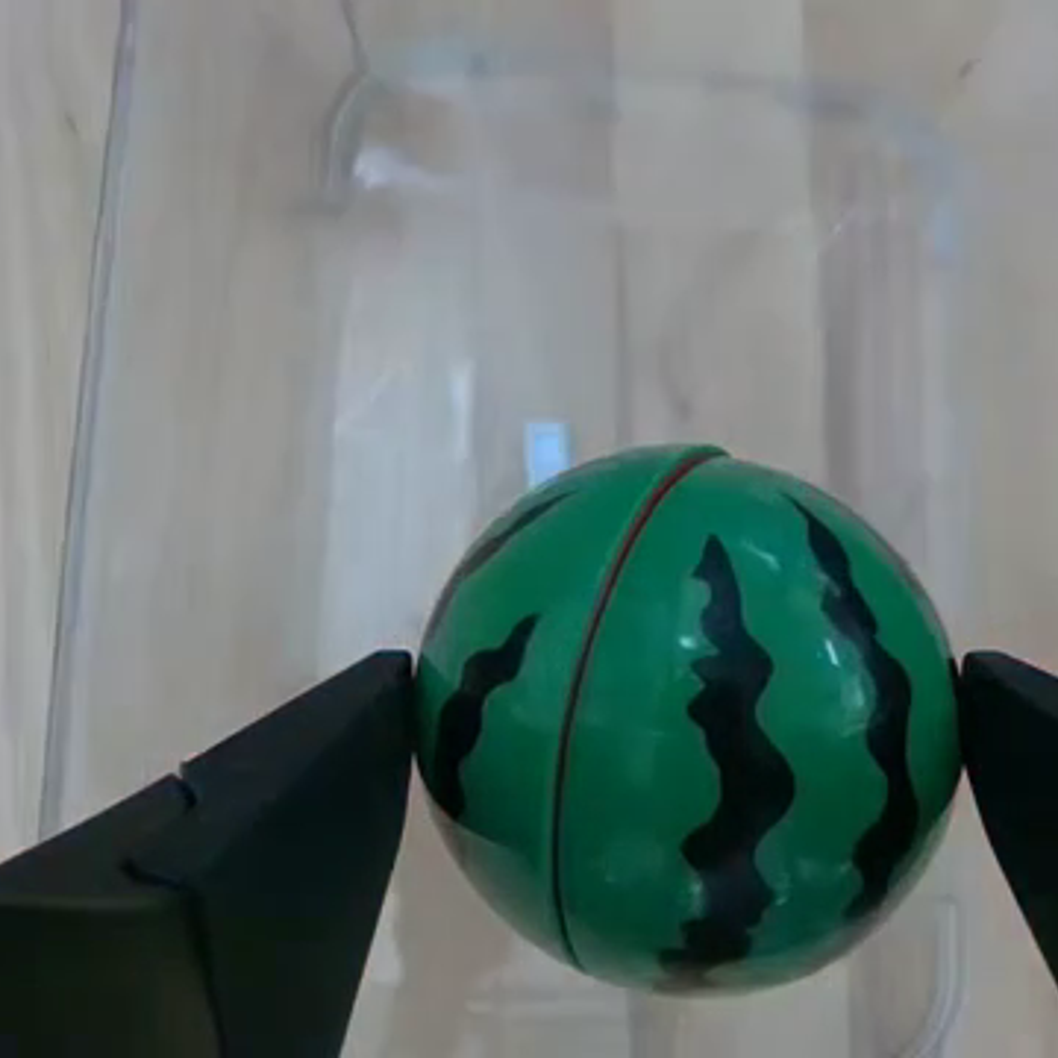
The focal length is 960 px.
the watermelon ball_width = 5.5 centimetres
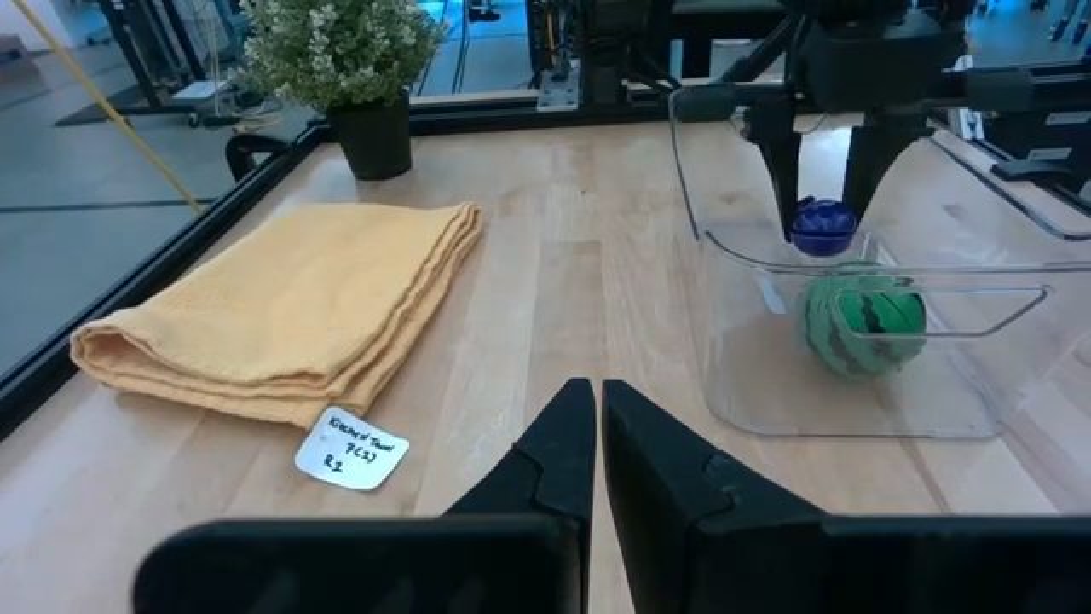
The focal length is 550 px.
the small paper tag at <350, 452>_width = 3.4 centimetres
